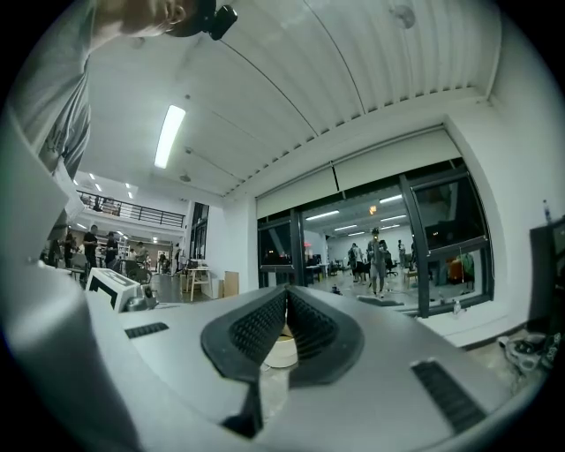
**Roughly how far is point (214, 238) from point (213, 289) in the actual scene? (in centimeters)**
~138 centimeters.

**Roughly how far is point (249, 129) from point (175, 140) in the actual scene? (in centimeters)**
~113 centimeters.

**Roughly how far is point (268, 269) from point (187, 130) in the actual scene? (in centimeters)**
~256 centimeters.

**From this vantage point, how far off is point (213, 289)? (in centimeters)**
~275 centimeters.

